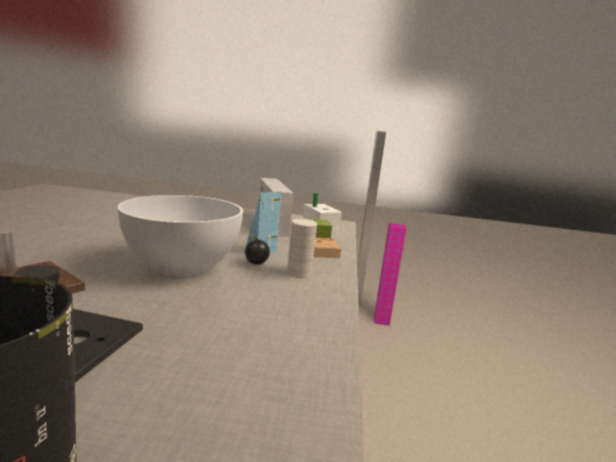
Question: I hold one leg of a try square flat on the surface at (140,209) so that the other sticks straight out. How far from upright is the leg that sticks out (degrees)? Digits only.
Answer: 83

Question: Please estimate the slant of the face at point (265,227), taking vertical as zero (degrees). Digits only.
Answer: 0

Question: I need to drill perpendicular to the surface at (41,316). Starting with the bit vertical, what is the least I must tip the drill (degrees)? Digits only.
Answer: 88

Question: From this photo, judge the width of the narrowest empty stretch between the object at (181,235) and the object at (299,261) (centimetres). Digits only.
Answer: 7.7

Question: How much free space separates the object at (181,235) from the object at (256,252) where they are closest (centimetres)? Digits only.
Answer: 2.7

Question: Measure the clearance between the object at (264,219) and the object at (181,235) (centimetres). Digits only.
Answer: 4.9

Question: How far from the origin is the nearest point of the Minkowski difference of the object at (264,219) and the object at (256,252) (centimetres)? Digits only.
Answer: 2.2

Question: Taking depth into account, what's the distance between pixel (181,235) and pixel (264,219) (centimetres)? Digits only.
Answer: 20.3

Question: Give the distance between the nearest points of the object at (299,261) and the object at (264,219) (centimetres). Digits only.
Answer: 8.4

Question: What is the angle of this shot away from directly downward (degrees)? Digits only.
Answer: 75

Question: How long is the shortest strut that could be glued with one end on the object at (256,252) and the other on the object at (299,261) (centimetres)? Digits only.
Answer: 3.6

